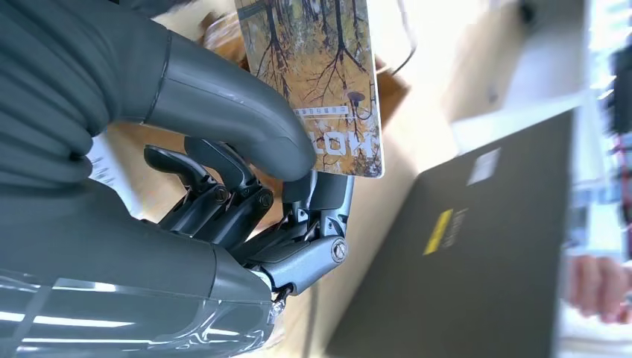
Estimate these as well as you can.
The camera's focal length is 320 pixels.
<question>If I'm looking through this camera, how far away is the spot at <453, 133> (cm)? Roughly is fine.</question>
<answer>73</answer>
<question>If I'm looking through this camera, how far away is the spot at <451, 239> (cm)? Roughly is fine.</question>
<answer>39</answer>
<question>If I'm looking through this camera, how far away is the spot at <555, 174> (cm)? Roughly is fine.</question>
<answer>34</answer>
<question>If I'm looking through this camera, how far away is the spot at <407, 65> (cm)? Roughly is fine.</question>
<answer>62</answer>
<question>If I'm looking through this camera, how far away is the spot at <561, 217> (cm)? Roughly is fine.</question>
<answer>29</answer>
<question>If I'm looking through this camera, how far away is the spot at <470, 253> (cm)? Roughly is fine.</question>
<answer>34</answer>
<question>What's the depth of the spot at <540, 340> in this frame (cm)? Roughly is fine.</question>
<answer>22</answer>
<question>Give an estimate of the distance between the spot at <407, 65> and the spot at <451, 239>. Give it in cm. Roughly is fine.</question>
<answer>37</answer>
